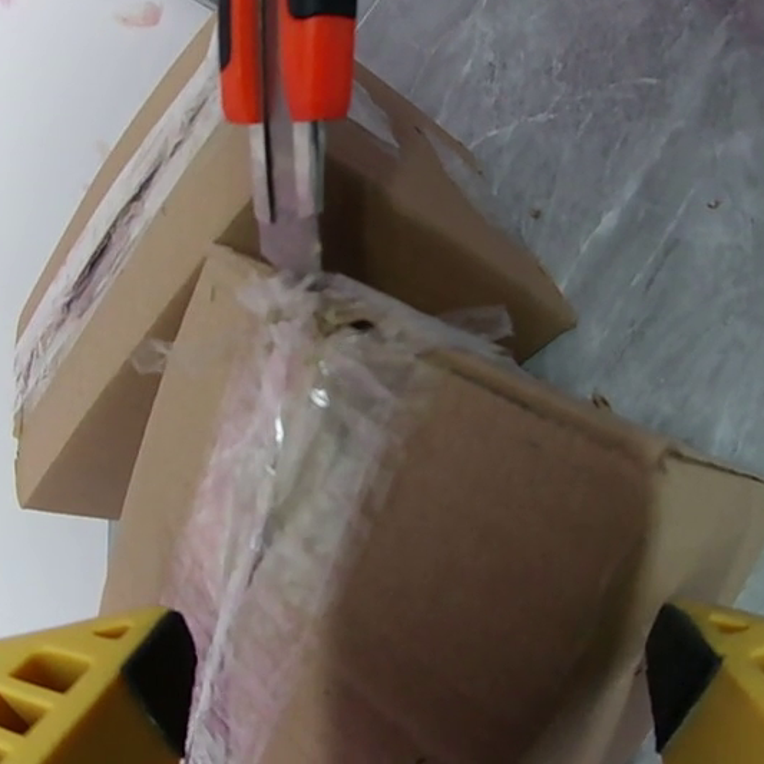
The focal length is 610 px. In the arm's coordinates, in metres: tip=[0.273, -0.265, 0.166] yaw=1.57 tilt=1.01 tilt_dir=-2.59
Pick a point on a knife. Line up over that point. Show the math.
Knife: at (287, 39)
Going straight down, the gripper lands at: (686, 570)
Gap right in the image ≈ -0.004 m
Gap up in the image ≈ 0.100 m
Image right, in the arm's axes = (cos(yaw), sin(yaw)) = (cos(1.57), sin(1.57)) = (0.001, 1.000)
Image up, in the arm's axes = (-sin(yaw), cos(yaw)) = (-1.000, 0.001)
Move = gap right × image right + gap up × image up = -0.004 × (0.001, 1.000) + 0.100 × (-1.000, 0.001) = (-0.100, -0.004) m
New position = tip + move = (0.273, -0.265) + (-0.100, -0.004) = (0.173, -0.269) m
Distance to move = √((-0.100)² + (-0.004)²) = 0.100 m
Lined up before the move (within 0.02 m)? 0.100 ≥ 0.02, so no
